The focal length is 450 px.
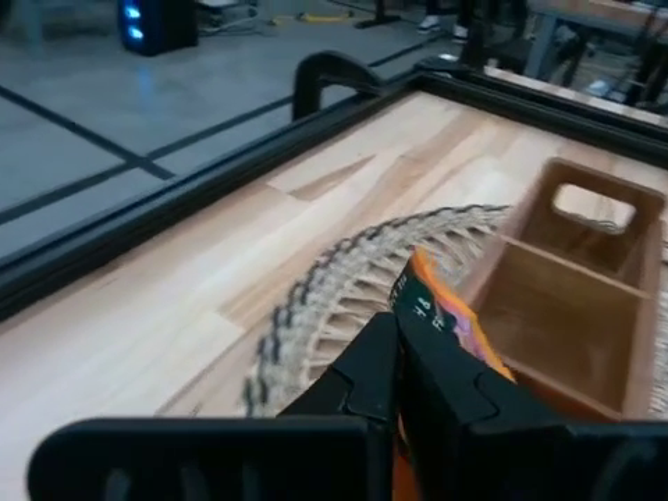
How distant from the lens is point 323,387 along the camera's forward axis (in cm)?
6.8

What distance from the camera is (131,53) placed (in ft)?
9.528

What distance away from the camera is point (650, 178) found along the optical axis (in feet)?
1.383

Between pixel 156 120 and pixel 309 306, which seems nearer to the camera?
pixel 309 306

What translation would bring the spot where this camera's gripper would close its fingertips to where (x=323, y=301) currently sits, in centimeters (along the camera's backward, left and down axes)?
(-14.1, 2.1, 0.8)

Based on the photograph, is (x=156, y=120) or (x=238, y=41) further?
(x=238, y=41)

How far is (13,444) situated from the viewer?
6.99 inches

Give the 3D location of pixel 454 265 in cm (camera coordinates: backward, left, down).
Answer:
(-28.6, -7.7, 0.9)

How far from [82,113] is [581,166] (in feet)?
8.074

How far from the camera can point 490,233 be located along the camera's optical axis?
314mm

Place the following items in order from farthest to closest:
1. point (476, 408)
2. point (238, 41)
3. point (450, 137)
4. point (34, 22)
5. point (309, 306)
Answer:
point (238, 41), point (34, 22), point (450, 137), point (309, 306), point (476, 408)

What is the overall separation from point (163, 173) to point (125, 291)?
1.736 m

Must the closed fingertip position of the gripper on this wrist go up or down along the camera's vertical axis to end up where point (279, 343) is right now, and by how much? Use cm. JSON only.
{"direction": "down", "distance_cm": 2.6}

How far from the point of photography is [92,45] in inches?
115.50

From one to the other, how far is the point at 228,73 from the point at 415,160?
2.711 metres

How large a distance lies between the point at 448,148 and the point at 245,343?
0.293m

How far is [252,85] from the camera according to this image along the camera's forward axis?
268.2 cm

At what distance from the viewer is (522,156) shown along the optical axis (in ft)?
1.415

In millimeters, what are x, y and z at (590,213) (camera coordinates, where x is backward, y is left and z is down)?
(-357, -210, -30)

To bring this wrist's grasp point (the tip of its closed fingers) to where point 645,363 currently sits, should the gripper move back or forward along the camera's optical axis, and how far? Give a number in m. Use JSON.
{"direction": "forward", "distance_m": 0.057}

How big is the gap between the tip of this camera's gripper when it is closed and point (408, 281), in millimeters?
35

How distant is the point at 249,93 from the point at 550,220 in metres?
2.540

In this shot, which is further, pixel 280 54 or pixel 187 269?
pixel 280 54

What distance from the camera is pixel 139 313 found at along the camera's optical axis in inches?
9.24

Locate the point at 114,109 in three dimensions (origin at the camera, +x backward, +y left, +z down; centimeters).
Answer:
(-228.3, 108.5, -70.0)

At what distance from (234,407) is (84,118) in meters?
2.377

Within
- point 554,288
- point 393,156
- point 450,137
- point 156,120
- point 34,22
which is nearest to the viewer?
point 554,288
